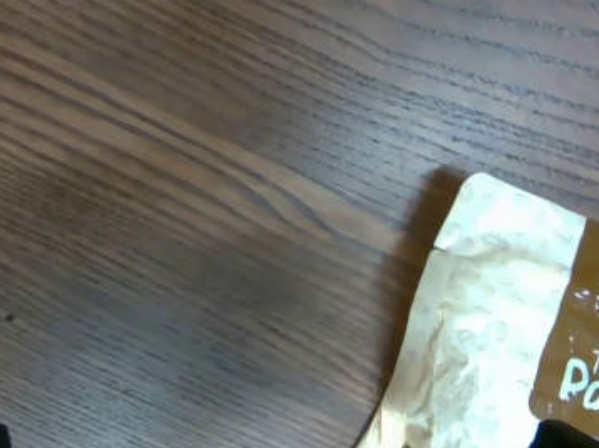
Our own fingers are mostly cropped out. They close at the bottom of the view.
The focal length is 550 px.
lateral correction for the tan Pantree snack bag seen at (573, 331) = right
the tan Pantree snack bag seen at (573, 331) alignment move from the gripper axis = 10.0 cm to the right, then 2.7 cm down
